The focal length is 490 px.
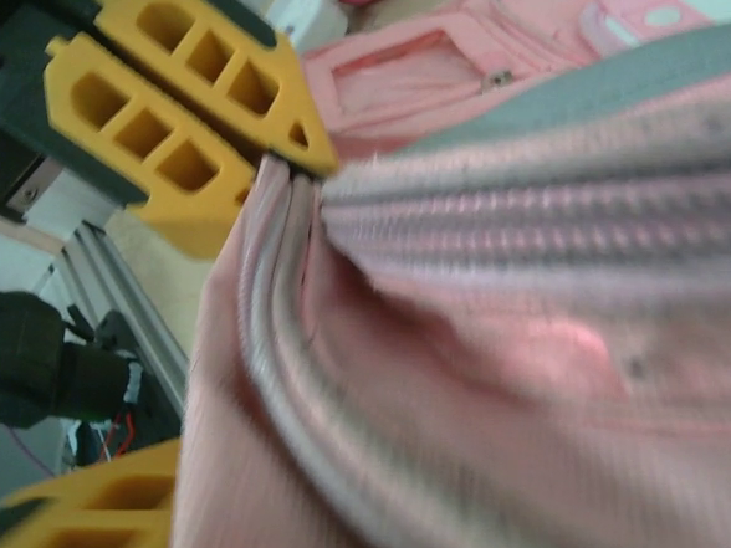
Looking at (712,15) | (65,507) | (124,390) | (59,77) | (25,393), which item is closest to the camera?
(65,507)

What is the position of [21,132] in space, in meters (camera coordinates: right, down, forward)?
(-0.065, -0.027, 0.090)

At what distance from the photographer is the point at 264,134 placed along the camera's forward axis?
99 mm

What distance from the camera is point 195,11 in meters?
0.100

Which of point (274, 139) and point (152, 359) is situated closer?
point (274, 139)

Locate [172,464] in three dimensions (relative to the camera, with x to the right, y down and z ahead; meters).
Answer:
(-0.029, 0.029, 0.073)

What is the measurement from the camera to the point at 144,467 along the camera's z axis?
2.82 inches

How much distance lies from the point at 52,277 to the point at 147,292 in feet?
0.804

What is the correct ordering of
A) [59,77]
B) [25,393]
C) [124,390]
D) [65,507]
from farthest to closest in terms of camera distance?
[124,390] → [25,393] → [59,77] → [65,507]

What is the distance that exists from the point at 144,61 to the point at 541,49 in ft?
0.770

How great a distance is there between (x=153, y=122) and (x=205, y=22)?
0.024 m

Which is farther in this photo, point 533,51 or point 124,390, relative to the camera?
point 124,390

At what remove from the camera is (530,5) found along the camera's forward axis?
0.283 metres

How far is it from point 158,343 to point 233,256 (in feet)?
1.388

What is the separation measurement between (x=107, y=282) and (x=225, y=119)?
0.537 m

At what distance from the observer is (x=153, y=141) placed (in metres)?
0.100

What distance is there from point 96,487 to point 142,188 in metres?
0.054

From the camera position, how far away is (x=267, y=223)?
0.285 ft

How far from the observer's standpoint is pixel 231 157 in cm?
9.8

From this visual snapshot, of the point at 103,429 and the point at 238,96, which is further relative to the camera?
the point at 103,429

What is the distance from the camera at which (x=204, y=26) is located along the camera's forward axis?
100mm

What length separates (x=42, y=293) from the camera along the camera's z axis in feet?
2.131

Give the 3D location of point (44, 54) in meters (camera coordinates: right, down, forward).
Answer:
(-0.064, -0.044, 0.095)
